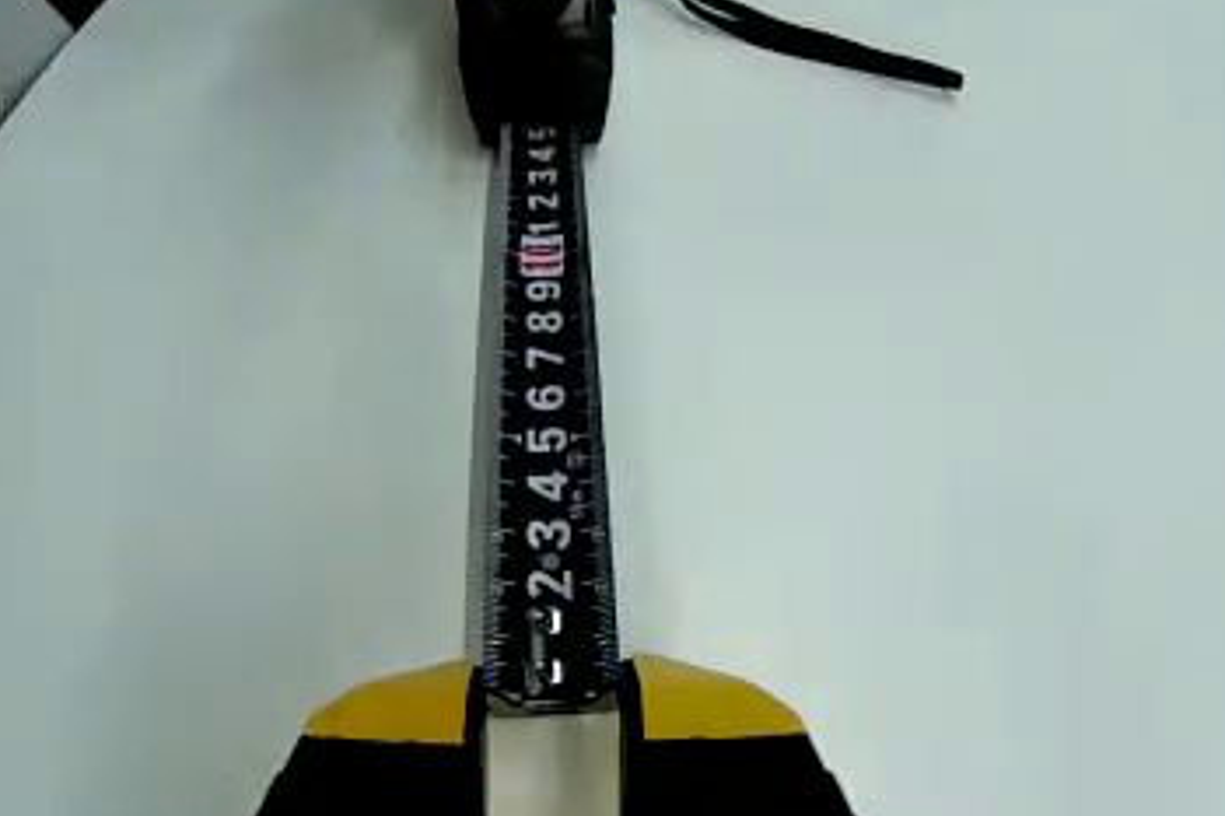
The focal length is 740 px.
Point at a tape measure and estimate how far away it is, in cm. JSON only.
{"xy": [544, 579], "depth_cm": 12.9}
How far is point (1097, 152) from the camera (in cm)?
22.1
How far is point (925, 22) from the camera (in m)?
0.273
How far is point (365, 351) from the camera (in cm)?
17.6
